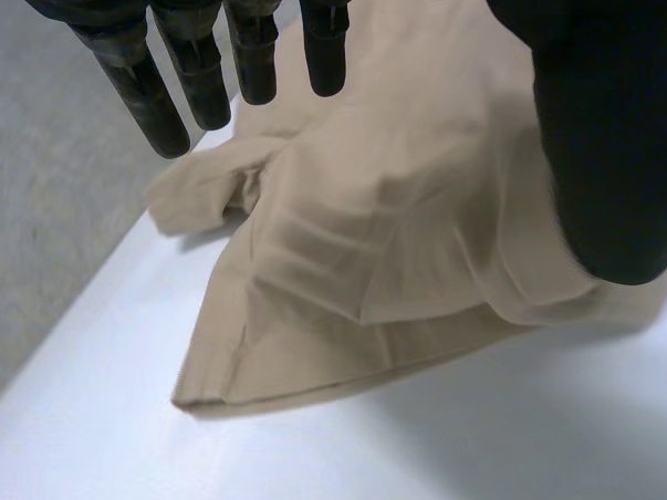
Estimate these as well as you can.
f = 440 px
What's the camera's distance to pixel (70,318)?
62.5 cm.
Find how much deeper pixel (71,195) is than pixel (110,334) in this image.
That's about 14.3 cm.
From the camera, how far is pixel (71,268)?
65.2 cm.
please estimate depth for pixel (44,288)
It's 63.6 cm away.
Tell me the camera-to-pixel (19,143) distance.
Its depth is about 59.3 cm.
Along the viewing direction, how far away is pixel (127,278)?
I'd say 57.2 cm.
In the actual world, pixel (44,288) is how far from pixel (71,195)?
Estimated: 14.2 cm.
